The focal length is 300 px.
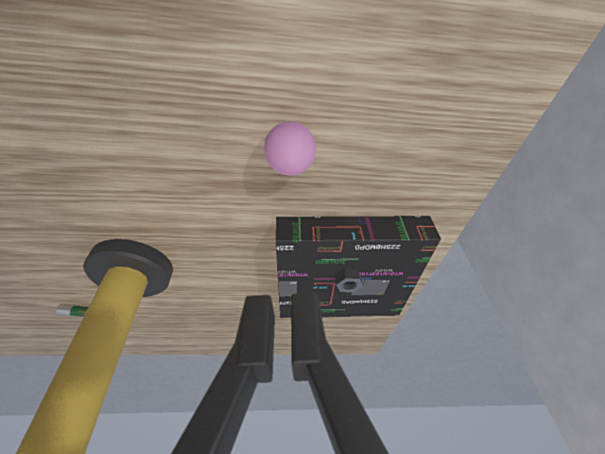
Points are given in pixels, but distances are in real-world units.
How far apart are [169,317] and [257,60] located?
39.2 centimetres

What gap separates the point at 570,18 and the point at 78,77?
0.325m

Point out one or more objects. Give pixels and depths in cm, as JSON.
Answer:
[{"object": "ball", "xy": [289, 148], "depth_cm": 20.7}, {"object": "box", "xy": [353, 245], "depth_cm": 28.9}, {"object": "battery", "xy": [71, 310], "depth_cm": 40.3}, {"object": "nut", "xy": [347, 276], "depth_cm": 30.7}]

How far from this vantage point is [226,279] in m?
0.382

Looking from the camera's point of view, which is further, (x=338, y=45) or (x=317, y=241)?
(x=317, y=241)

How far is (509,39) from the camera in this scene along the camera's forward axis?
195 mm

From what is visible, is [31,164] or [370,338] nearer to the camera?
[31,164]

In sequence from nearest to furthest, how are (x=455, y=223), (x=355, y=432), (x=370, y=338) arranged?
(x=355, y=432) → (x=455, y=223) → (x=370, y=338)

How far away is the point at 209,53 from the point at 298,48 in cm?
5.9

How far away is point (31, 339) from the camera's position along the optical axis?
0.484m

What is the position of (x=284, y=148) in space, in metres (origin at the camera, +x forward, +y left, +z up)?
(0.207, 0.013, 0.055)

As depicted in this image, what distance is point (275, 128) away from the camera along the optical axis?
0.213 metres

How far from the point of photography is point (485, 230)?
2.416ft

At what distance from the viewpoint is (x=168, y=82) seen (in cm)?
20.7

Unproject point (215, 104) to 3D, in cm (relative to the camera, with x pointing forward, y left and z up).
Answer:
(21.9, 6.5, 9.1)

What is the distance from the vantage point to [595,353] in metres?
0.477

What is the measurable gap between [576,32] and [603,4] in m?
0.017

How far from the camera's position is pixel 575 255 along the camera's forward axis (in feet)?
1.685
